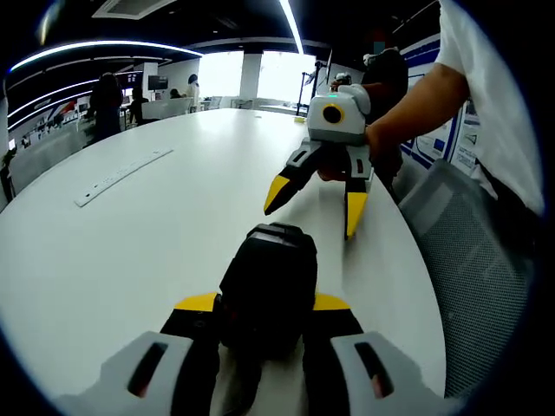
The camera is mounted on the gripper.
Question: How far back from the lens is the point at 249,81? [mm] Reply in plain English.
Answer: Looking through the camera, the point at 249,81 is about 4512 millimetres away.

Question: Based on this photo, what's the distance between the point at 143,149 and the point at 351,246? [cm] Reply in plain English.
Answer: distance from the point at 143,149 to the point at 351,246 is roughly 57.6 centimetres

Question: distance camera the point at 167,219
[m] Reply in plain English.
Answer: Measured from the camera, the point at 167,219 is 0.210 metres away.

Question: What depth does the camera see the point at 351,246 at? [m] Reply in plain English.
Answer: The distance from the camera to the point at 351,246 is 0.214 metres.

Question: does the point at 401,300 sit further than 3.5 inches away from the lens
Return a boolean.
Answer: true

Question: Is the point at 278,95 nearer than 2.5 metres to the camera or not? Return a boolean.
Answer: false

